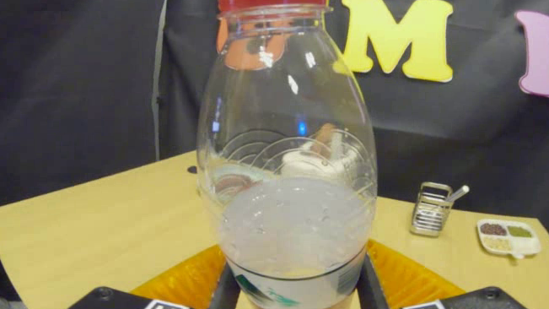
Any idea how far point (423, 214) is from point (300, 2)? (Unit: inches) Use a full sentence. The distance from point (423, 214) to point (300, 2) is 22.9 in.
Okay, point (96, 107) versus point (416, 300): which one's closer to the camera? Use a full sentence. Weighing point (96, 107) against point (416, 300) for camera distance, the nearer is point (416, 300).
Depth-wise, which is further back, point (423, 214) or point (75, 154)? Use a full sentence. Of the two, point (423, 214) and point (75, 154), the farther is point (75, 154).
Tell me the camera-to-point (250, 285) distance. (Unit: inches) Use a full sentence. Point (250, 285) has a depth from the camera of 4.2 in.
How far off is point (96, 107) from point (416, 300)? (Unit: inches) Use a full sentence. The actual distance between point (416, 300) and point (96, 107) is close to 41.1 in.
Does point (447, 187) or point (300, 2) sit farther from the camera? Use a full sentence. Between point (447, 187) and point (300, 2), the greater distance from the camera belongs to point (447, 187).
